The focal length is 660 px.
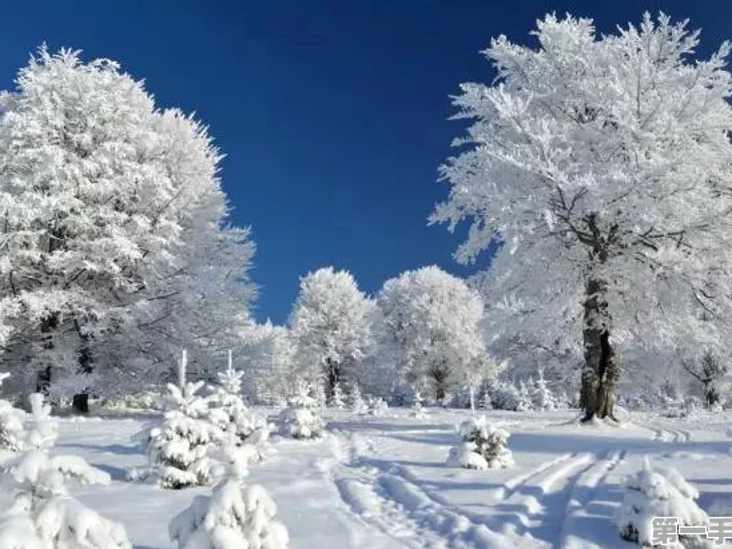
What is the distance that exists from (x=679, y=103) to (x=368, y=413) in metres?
12.8

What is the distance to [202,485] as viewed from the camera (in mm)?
8120

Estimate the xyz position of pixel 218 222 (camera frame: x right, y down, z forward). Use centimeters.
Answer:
(-500, -176, 2229)

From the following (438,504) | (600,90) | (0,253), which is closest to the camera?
(438,504)

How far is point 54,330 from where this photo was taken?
1843cm

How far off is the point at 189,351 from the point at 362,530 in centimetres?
1444

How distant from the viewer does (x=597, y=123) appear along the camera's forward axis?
14.7 metres

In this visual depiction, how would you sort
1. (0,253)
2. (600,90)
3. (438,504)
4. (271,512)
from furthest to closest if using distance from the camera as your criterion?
1. (0,253)
2. (600,90)
3. (438,504)
4. (271,512)

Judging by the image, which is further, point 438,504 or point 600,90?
point 600,90

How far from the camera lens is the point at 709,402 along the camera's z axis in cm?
3226

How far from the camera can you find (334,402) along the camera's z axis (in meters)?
33.4

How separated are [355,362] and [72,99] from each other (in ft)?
99.2

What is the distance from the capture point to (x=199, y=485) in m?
8.10

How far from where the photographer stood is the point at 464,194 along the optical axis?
1431cm

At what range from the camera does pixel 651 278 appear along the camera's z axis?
1415 centimetres

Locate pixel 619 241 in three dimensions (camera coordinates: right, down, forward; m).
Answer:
(5.63, -0.74, 14.52)

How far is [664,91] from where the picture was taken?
14.3 metres

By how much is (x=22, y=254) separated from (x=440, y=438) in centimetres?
1193

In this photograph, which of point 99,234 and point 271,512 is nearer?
point 271,512

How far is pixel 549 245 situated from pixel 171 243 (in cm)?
1159

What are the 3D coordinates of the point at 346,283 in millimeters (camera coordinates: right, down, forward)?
(-1387, 677, 47204)

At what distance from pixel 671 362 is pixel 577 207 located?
12.8 meters
